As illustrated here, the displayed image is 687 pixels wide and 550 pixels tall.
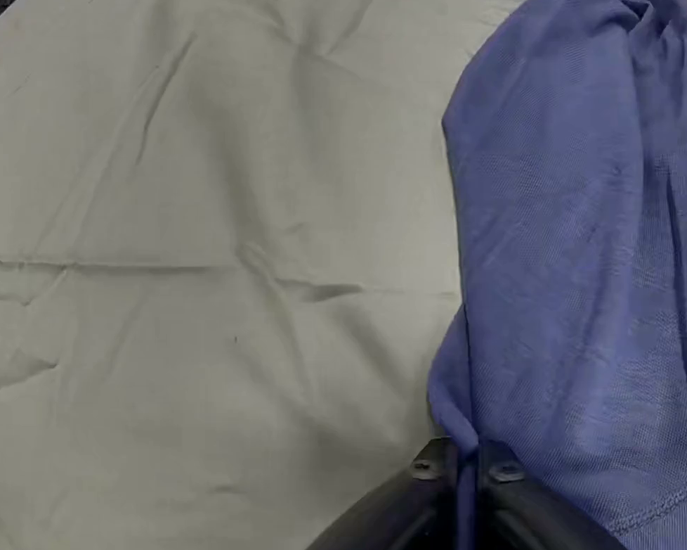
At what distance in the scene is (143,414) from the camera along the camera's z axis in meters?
0.112

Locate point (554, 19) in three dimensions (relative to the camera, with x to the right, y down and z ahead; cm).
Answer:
(10.4, -14.2, 16.6)

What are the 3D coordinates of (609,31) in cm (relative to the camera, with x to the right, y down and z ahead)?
(13.8, -14.2, 16.2)

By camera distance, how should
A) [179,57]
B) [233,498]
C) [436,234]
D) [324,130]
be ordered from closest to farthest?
[233,498], [436,234], [324,130], [179,57]

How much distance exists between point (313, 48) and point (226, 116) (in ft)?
0.178

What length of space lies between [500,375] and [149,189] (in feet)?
0.487

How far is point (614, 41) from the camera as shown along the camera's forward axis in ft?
0.520

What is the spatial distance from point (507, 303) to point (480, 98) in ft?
0.321

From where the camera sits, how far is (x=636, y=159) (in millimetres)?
135

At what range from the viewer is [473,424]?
12.2 centimetres

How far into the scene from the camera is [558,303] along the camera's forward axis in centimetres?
12.6

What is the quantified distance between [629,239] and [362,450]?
0.411 ft

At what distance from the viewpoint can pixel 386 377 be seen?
0.105 metres

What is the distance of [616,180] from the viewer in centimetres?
13.4

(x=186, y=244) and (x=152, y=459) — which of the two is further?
(x=186, y=244)

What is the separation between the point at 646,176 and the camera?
13.5 centimetres

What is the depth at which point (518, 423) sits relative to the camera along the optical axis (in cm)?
11.7

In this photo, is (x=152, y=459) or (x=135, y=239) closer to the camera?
(x=152, y=459)

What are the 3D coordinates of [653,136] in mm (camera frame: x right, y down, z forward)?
(139, -67, 138)

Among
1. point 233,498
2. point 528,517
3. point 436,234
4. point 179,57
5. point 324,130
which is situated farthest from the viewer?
point 179,57

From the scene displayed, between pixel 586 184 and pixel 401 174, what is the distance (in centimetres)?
7.6

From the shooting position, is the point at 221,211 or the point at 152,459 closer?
the point at 152,459

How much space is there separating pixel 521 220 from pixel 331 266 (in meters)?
0.075
